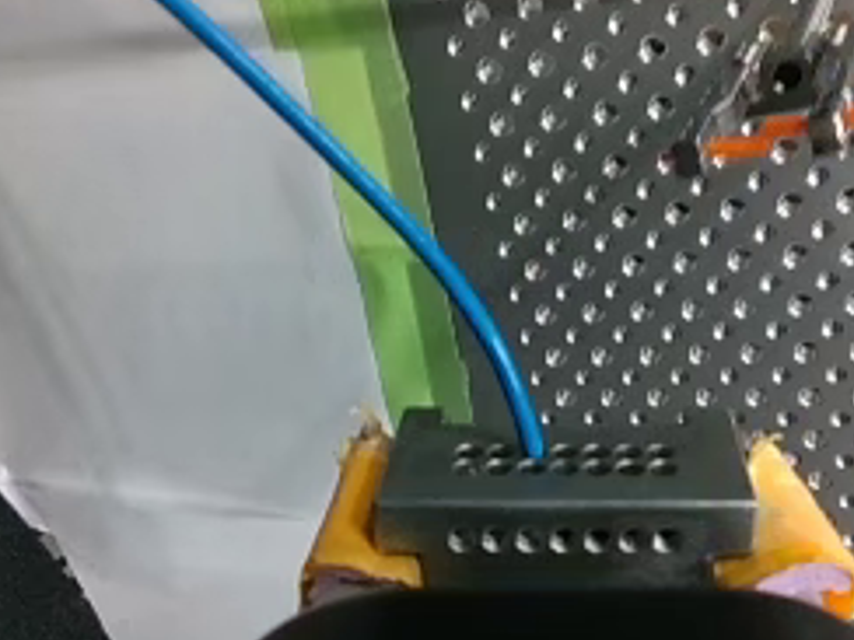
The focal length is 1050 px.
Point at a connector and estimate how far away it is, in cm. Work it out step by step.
Location: (565, 470)
Edge pixels: (376, 498), (754, 498)
Span in pixels = 754 − 376 = 378 px
True span ≈ 4.0 cm
Distance = focal length × true span / span in pixels = 1050 × 4.0 / 378 = 11.1 cm
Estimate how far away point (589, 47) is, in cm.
35.8
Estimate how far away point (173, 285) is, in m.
0.484
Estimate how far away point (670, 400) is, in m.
0.422
